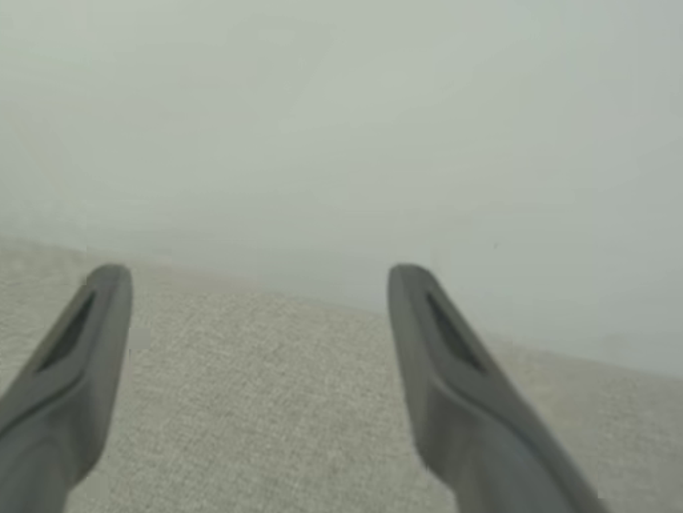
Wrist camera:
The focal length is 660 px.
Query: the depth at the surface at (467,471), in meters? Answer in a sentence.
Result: The z-distance from the camera to the surface at (467,471) is 0.080m.
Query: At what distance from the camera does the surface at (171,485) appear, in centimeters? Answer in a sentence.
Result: The z-distance from the camera to the surface at (171,485) is 21.4cm.
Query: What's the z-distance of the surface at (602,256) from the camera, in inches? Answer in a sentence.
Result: The surface at (602,256) lies at roughly 19.3in from the camera.
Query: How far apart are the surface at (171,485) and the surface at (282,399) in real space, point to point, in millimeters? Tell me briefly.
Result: Straight-line distance, the surface at (171,485) to the surface at (282,399): 64mm.
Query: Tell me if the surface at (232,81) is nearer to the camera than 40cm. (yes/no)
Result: no
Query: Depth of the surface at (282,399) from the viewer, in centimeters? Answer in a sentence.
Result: From where the picture was taken, the surface at (282,399) is about 26.5cm away.
